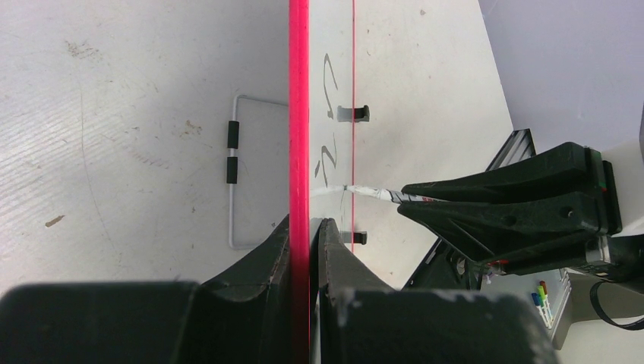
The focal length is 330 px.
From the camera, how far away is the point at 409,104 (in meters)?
0.487

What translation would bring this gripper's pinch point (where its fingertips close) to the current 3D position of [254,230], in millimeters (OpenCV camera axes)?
(-62, 29, 190)

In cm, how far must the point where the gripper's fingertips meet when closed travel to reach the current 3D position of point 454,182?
15.0

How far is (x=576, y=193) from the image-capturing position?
0.190m

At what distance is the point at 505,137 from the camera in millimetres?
687

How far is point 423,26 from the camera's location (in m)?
0.502

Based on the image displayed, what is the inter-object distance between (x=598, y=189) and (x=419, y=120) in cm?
32.7

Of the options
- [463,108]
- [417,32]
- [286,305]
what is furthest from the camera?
[463,108]

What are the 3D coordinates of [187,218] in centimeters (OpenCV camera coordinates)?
(-12.0, 3.0, 29.8)

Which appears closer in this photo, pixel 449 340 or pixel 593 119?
pixel 449 340

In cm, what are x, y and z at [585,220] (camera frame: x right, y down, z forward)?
(14.9, 1.9, 18.2)

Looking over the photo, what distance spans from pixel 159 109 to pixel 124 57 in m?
0.047

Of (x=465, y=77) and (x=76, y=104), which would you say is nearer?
(x=76, y=104)

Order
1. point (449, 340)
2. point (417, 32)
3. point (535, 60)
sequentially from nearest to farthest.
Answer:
point (449, 340), point (417, 32), point (535, 60)

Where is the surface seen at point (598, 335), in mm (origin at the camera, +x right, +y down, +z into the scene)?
(1786, 959, 2082)

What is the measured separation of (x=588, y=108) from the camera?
639 mm

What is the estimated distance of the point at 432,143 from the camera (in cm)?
52.6

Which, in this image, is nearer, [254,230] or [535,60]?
[254,230]

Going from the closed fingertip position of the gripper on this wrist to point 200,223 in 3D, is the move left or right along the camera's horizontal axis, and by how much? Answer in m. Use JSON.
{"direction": "left", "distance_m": 0.106}

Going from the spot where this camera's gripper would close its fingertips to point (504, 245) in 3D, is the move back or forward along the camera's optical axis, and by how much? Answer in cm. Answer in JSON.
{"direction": "forward", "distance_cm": 8.8}

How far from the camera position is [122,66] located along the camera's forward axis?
0.863ft

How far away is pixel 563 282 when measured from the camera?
95.9 centimetres

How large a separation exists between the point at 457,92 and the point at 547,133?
309mm

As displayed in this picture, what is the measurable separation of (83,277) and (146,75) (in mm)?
170

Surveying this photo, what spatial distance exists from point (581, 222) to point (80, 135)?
0.340 m

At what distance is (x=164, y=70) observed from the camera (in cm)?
28.2

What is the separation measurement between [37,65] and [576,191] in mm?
376
